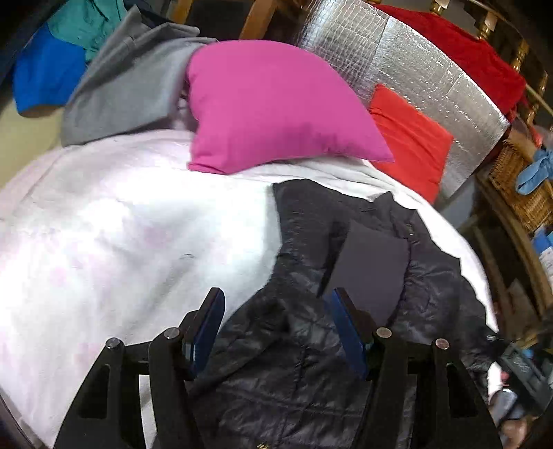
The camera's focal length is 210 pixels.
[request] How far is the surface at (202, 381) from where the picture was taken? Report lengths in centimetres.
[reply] 13cm.
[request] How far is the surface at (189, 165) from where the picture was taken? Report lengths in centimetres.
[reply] 29cm.
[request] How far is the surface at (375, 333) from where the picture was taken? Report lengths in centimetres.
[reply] 7cm.
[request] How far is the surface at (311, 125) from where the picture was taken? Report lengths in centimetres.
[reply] 29cm.
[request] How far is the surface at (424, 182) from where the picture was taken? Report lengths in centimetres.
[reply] 62cm.
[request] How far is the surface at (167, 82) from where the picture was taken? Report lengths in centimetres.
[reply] 27cm.
